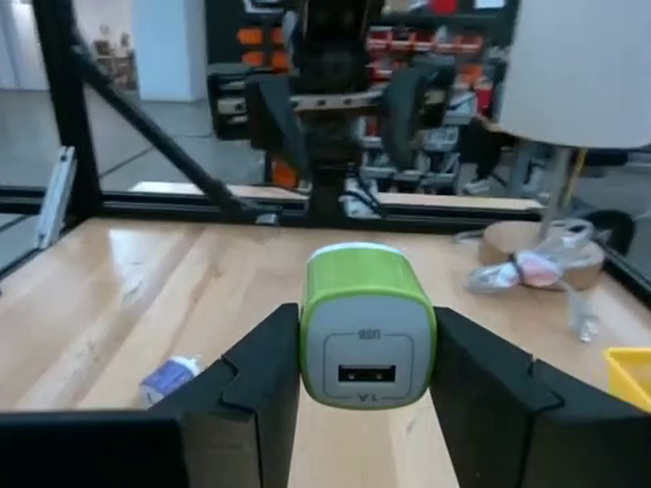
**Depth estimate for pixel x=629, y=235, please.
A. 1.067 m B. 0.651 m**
B

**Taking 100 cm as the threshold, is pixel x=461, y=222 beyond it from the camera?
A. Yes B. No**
B

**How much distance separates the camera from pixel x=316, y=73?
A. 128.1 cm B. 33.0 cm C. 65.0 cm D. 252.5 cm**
B

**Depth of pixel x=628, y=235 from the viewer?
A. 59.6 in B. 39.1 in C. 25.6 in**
C

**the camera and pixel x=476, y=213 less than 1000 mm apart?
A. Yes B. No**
A

